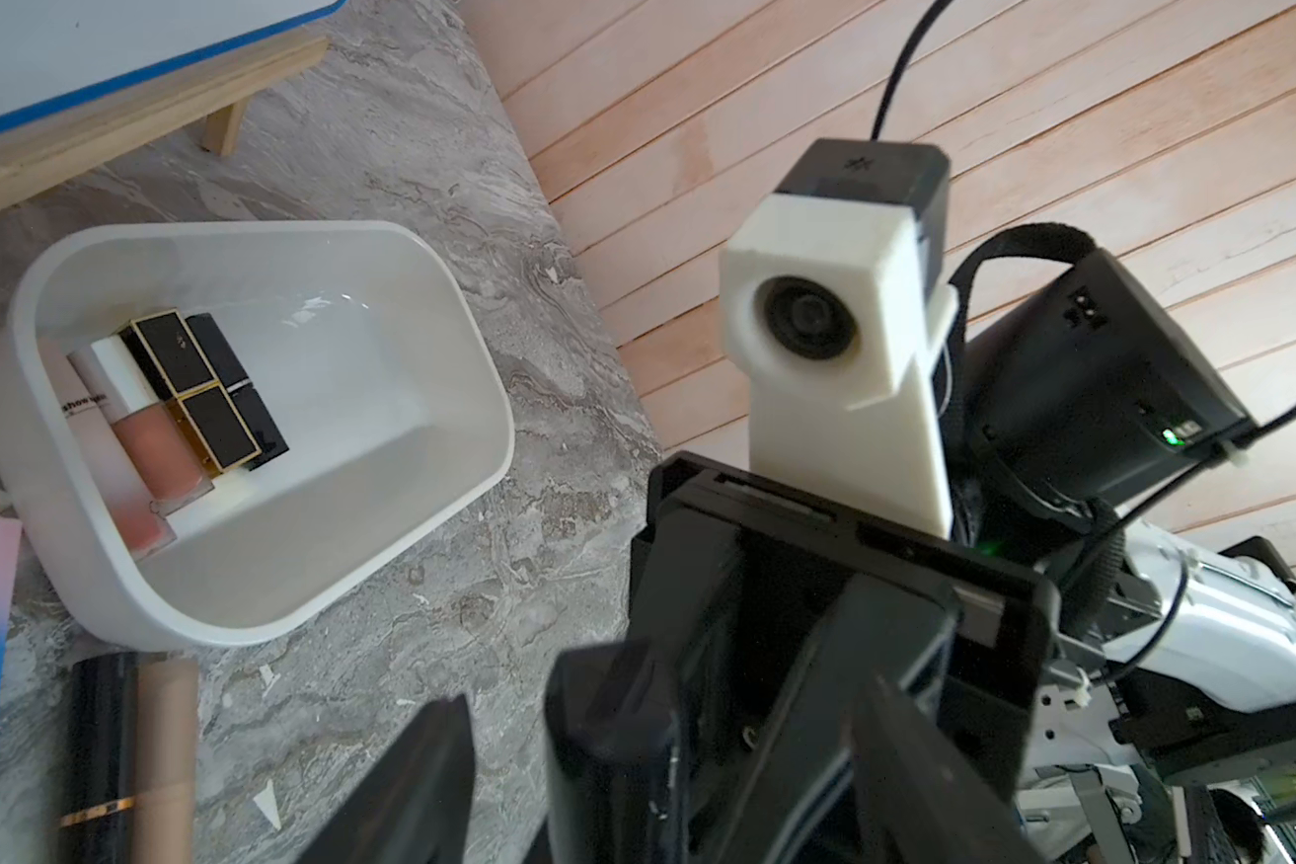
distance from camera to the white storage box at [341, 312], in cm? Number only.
41.2
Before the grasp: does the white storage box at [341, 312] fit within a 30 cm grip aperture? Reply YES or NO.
YES
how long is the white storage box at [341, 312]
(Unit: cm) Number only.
23.3
